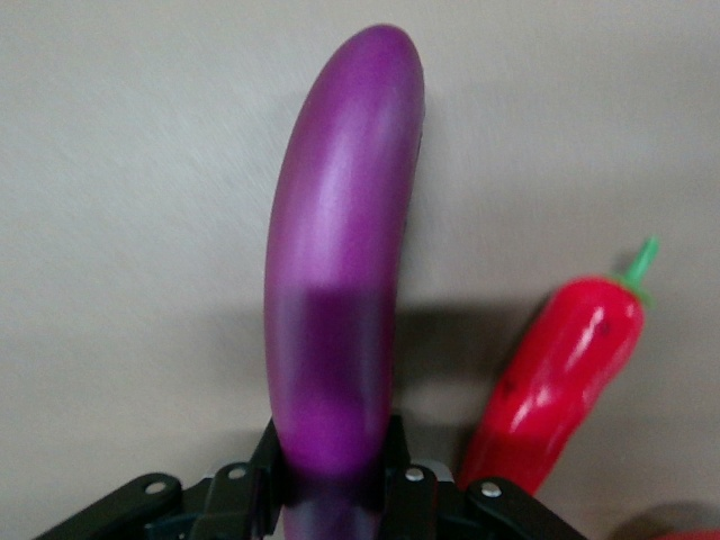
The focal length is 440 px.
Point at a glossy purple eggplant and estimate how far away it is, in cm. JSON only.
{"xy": [349, 165], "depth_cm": 10.3}
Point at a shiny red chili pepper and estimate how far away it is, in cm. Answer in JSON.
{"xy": [581, 340], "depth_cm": 14.2}
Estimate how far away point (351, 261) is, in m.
0.106
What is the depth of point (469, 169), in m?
0.161
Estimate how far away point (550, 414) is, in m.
0.144
